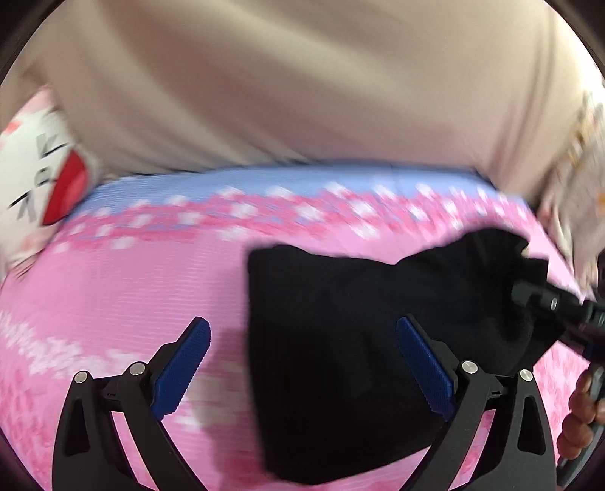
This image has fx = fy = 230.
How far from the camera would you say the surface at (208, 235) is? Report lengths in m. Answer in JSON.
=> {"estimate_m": 0.318}
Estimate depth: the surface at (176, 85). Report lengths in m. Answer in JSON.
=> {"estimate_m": 0.269}
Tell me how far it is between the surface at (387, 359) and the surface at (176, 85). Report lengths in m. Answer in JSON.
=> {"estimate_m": 0.477}
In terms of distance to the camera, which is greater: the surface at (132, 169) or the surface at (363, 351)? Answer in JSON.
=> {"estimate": "surface at (132, 169)"}
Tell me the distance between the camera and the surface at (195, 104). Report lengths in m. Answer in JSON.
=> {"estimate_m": 0.307}
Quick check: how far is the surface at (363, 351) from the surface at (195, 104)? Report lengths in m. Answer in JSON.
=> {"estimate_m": 0.430}
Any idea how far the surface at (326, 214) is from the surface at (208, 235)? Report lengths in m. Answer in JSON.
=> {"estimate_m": 0.181}
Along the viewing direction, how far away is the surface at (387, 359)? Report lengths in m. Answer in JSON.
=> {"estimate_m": 0.187}
